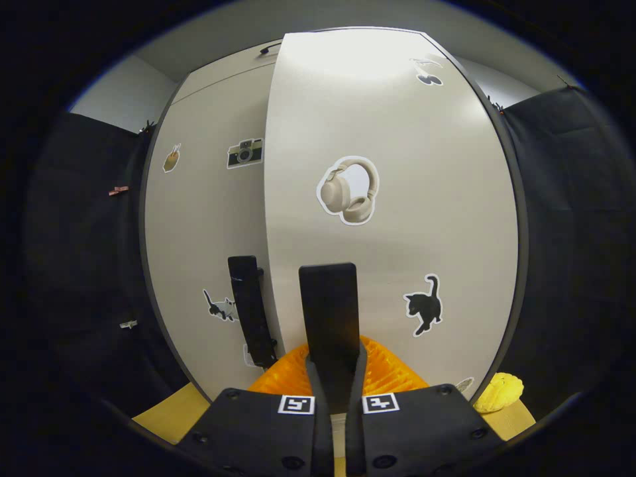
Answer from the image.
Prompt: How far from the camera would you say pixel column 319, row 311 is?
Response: approximately 4.9 inches

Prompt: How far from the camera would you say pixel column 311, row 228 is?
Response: approximately 6.2 inches

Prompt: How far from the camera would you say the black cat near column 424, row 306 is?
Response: approximately 6.5 inches

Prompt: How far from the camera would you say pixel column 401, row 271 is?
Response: approximately 6.5 inches

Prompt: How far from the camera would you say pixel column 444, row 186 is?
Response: approximately 6.4 inches

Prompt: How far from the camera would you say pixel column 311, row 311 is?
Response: approximately 4.9 inches

